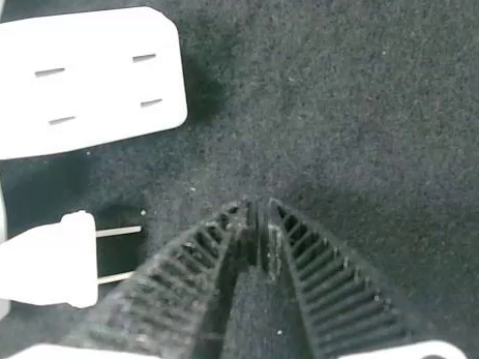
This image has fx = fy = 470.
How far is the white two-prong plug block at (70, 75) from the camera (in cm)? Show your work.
Actual span ≈ 3.0 cm
Edge pixels: (63, 15), (80, 148)
Span in the image = sqrt((80 - 63)^2 + (148 - 15)^2) = 134 px
Distance from the camera = focal length * actual span / span in the image = 470 * 3.0 / 134 = 10.5 cm
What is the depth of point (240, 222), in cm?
11.7
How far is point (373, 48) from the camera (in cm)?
13.9
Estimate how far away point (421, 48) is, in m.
0.14
